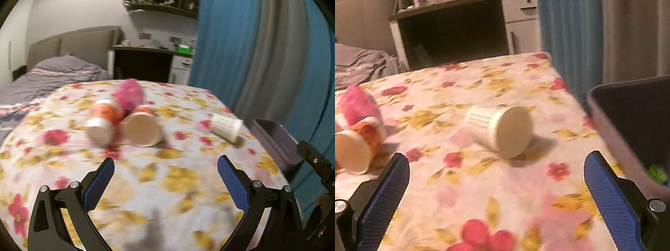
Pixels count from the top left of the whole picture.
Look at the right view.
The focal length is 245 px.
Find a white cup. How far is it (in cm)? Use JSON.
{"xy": [501, 129], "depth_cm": 29.4}
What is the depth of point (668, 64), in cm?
37.4
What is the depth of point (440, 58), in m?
1.809
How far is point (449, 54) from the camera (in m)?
1.782
